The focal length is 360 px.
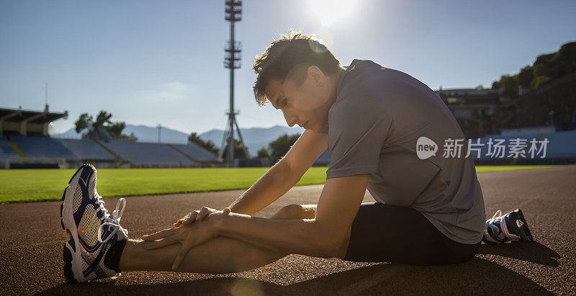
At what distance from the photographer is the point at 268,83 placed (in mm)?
1714

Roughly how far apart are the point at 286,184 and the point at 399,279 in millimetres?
841

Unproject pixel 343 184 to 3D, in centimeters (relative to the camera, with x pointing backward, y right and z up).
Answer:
(-138, 21, -14)

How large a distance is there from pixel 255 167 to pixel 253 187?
41.5 meters

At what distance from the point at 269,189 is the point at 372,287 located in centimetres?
82

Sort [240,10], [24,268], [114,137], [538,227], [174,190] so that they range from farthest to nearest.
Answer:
[114,137]
[240,10]
[174,190]
[538,227]
[24,268]

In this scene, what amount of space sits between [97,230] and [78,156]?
45.4 meters

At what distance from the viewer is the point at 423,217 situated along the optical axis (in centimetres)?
168

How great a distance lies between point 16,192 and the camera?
7730 millimetres

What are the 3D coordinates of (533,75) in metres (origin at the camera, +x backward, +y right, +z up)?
(-78.62, 53.71, 15.77)

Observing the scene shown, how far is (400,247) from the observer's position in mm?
1741

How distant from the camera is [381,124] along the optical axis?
4.70 ft

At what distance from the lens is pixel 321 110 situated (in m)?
1.73

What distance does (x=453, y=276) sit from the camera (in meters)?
1.82

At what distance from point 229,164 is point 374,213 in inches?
1796

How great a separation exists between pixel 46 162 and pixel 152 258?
39.5 m

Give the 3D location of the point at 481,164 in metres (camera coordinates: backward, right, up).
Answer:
(-47.66, 25.67, -2.20)

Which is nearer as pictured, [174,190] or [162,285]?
[162,285]

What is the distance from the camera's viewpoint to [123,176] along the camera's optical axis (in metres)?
17.0

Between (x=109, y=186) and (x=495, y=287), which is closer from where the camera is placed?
(x=495, y=287)

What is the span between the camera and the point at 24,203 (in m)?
5.84

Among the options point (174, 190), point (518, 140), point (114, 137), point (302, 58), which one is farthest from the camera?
point (114, 137)

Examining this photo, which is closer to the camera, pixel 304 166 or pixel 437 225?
pixel 437 225
